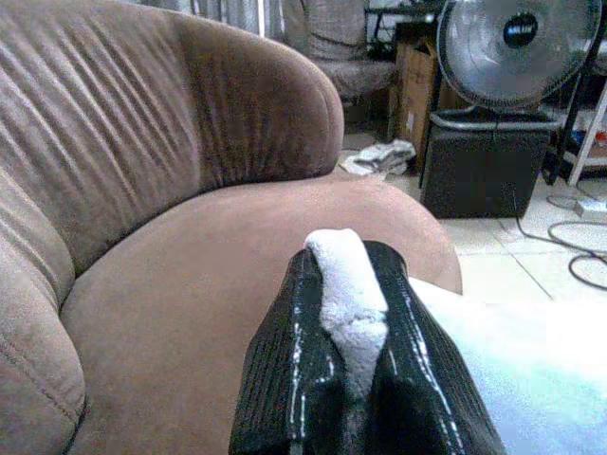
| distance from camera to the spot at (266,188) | 75.5 cm |
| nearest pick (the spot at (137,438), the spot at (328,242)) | the spot at (328,242) |
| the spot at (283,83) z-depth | 75.0 cm |
